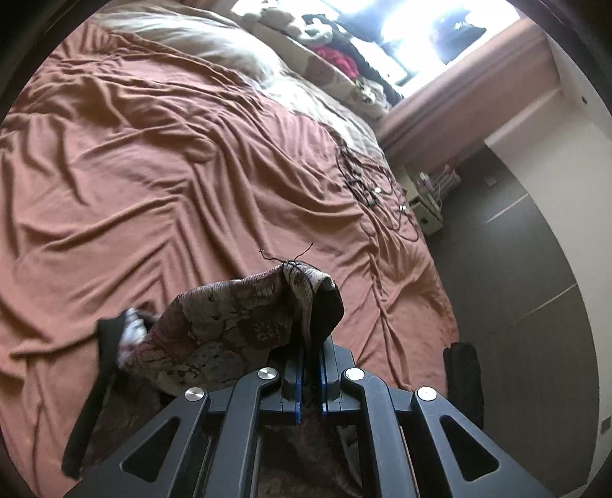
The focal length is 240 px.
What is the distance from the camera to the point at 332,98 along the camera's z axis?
3.859 feet

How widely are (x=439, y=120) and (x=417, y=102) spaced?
0.648 feet

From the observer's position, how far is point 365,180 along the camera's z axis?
674 mm

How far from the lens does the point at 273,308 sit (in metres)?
0.104

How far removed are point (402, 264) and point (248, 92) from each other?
0.632 m

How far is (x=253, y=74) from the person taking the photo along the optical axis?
1.878 feet

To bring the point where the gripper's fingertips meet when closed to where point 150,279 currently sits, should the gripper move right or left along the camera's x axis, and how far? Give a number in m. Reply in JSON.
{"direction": "left", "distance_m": 0.167}

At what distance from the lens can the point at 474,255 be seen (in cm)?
130.8

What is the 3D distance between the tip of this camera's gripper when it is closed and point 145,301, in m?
0.178

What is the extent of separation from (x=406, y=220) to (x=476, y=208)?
1.089 metres

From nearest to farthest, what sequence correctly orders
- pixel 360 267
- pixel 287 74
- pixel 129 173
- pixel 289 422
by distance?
pixel 289 422, pixel 129 173, pixel 360 267, pixel 287 74

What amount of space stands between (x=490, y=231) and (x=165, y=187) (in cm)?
173.5

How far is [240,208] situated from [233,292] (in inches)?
10.39

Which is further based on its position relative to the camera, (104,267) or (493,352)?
(493,352)

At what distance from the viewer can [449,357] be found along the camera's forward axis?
514mm

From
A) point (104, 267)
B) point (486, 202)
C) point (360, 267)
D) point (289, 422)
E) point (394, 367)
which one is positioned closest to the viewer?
point (289, 422)

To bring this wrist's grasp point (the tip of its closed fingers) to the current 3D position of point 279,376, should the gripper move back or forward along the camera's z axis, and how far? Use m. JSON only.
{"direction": "back", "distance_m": 0.052}

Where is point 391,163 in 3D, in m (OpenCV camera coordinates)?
(0.588, -0.699, 1.449)

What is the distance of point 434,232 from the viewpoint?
158.3cm

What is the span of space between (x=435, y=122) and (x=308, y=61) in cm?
86.6

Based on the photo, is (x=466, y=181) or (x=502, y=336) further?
(x=466, y=181)

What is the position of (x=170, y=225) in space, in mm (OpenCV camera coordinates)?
(-170, -49, 257)

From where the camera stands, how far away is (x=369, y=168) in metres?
0.753

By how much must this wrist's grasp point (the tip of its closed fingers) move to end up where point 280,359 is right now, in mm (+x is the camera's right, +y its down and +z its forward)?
(-10, 4, -40)

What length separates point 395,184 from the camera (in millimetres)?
879

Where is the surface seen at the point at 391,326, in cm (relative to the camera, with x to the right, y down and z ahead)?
(16.5, 12.0, 42.9)

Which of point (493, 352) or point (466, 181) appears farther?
point (466, 181)
